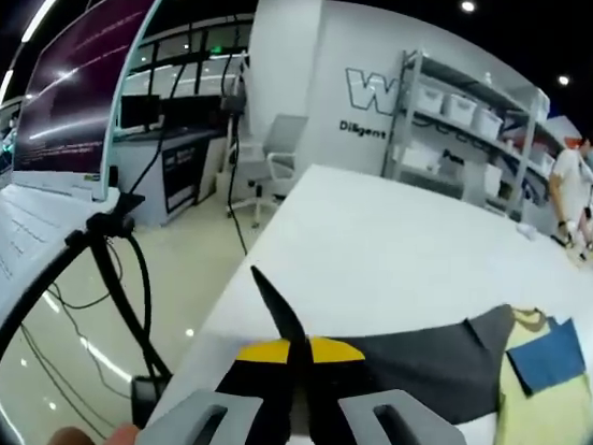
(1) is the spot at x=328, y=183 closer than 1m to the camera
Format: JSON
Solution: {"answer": true}
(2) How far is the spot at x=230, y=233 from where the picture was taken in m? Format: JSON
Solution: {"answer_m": 1.82}
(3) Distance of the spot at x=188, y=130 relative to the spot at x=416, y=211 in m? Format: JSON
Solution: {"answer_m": 2.04}
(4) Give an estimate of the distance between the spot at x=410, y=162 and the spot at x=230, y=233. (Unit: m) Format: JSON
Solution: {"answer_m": 1.69}
